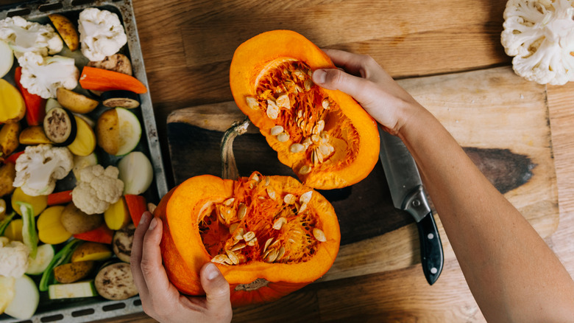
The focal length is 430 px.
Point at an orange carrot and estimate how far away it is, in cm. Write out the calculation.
Location: (109, 80)
Edges: (79, 77), (145, 86)
Span in pixels = √((145 − 79)² + (86 − 77)²) = 67 px
Actual span ≈ 8.4 cm
Distance from the camera = focal length × actual span ÷ span in pixels = 430 × 8.4 ÷ 67 = 53.9 cm
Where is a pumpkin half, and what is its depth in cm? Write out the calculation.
Location: (247, 234)
Edges: (163, 230), (340, 240)
Span in pixels = √((340 − 163)² + (240 − 230)²) = 177 px
Actual span ≈ 19.6 cm
Distance from the camera = focal length × actual span ÷ span in pixels = 430 × 19.6 ÷ 177 = 47.6 cm
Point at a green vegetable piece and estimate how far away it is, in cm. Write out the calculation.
Location: (29, 228)
Edges: (23, 202), (34, 258)
Span in pixels = √((34 − 23)² + (258 − 202)²) = 57 px
Actual span ≈ 7.4 cm
Distance from the camera = focal length × actual span ÷ span in pixels = 430 × 7.4 ÷ 57 = 55.8 cm
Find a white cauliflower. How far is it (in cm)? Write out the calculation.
Location: (48, 74)
Edges: (22, 71), (79, 77)
Span in pixels = √((79 − 22)² + (77 − 71)²) = 57 px
Actual span ≈ 7.3 cm
Distance from the camera = focal length × actual span ÷ span in pixels = 430 × 7.3 ÷ 57 = 55.1 cm
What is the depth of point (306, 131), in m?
0.50
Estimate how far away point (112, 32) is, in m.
0.55
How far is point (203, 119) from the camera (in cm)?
57.2
